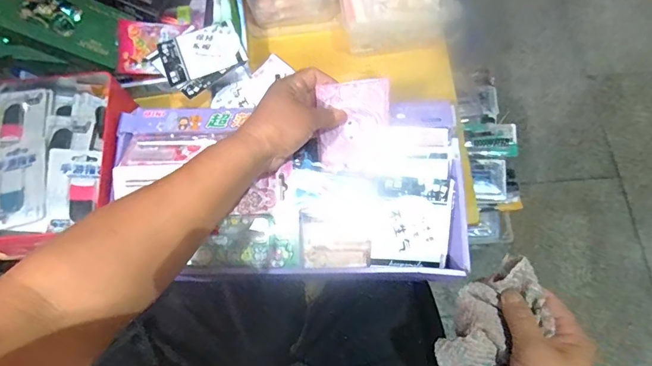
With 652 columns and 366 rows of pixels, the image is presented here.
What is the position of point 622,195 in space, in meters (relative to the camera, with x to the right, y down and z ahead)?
(0.694, 0.029, 1.006)

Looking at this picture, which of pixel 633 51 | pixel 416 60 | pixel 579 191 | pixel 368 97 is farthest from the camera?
pixel 633 51

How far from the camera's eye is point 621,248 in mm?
968

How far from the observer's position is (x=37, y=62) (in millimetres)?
545

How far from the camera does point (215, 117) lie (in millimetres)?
500

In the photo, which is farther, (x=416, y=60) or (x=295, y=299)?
(x=416, y=60)

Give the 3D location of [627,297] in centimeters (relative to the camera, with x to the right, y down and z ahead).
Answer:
(64.5, 24.6, 92.0)

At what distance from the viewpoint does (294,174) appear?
1.562ft

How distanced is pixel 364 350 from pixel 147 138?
0.347 metres

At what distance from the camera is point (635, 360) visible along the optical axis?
2.897 ft

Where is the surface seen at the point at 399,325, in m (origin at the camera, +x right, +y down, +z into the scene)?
(0.085, 0.166, 0.499)

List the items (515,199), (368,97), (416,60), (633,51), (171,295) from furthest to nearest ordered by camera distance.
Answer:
(633,51), (515,199), (416,60), (171,295), (368,97)

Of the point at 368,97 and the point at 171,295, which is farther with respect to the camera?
the point at 171,295

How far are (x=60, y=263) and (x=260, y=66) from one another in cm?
40.0

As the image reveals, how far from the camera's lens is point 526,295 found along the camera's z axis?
36.8 cm

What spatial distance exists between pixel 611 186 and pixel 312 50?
0.821 meters

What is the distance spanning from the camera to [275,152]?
0.384 m

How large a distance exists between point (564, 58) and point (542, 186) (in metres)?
0.370

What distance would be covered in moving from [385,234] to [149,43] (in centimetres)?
39.1

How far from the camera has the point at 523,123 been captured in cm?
108.3

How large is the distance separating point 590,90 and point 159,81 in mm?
1032

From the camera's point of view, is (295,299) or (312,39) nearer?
(295,299)

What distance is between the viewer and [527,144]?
1056 millimetres
